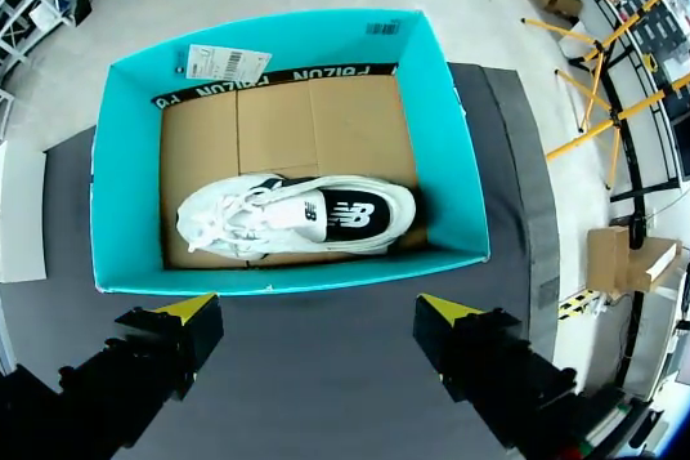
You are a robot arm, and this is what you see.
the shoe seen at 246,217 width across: 7.7 centimetres
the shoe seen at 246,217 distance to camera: 28.8 centimetres
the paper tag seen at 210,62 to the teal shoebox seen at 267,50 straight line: 7.8 centimetres
